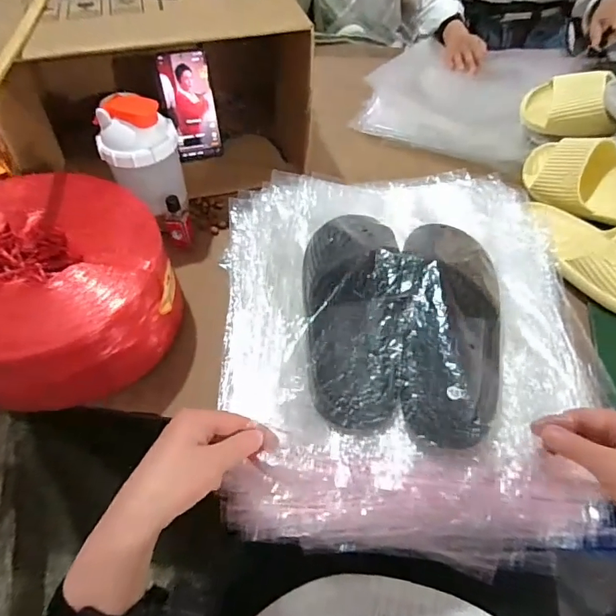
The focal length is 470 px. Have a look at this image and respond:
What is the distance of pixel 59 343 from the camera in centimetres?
44.6

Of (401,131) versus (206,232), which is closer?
(206,232)

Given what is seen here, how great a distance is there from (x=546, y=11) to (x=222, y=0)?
0.990 m

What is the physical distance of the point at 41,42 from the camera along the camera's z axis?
55.8cm

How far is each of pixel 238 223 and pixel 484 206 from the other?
13.18 inches

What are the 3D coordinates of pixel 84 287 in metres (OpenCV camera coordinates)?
(-0.231, -0.022, 0.487)

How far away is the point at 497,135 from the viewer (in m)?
0.798

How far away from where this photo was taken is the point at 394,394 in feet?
1.437

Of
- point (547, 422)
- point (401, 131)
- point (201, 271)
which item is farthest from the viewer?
point (401, 131)

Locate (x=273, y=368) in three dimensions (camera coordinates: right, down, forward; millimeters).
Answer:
(-35, 60, 481)

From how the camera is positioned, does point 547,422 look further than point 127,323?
No

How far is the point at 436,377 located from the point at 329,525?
165 millimetres

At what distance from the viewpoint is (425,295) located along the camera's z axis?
466 mm

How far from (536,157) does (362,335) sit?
0.508 metres

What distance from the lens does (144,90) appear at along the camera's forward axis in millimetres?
896

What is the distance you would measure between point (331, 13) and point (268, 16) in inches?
35.97

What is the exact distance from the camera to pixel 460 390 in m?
0.421

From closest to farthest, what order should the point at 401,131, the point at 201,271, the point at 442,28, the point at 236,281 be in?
1. the point at 236,281
2. the point at 201,271
3. the point at 401,131
4. the point at 442,28

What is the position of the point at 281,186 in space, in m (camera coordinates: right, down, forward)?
(-0.036, -0.172, 0.642)

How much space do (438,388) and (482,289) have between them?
0.116 metres

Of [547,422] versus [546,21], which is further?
[546,21]

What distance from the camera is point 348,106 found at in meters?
0.849

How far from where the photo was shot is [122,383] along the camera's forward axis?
526mm
